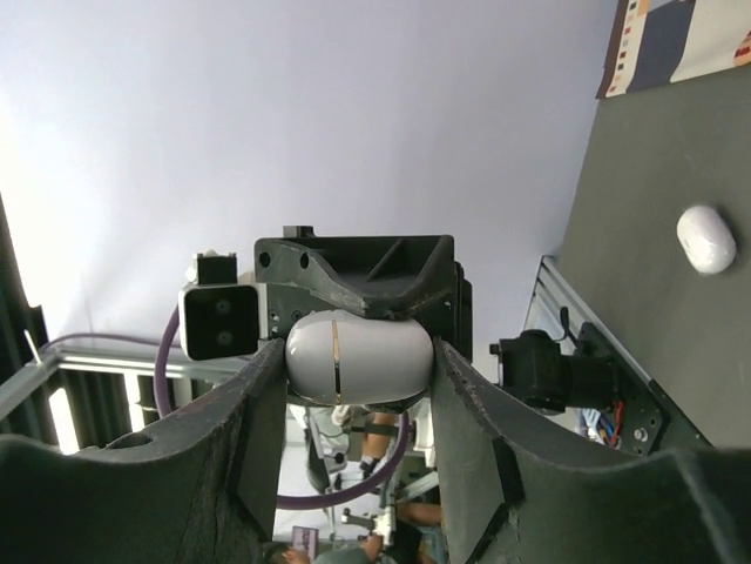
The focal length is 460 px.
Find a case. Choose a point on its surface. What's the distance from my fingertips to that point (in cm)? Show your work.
Where the fingertips would meet: at (363, 348), depth: about 14.9 cm
Case: at (358, 356), depth: about 12.9 cm
Ahead = object depth - fingertip depth = 12.9 - 14.9 = -2.0 cm
Right of the fingertips: about -0.1 cm
Down from the fingertips: about 0.0 cm
Total distance = sqrt(ahead^2 + right^2 + down^2) = sqrt((-2.0)^2 + (-0.1)^2 + 0.0^2) = 2.0 cm
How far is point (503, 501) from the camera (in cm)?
6.7
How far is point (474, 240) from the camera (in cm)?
79.2
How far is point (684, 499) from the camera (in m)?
0.04
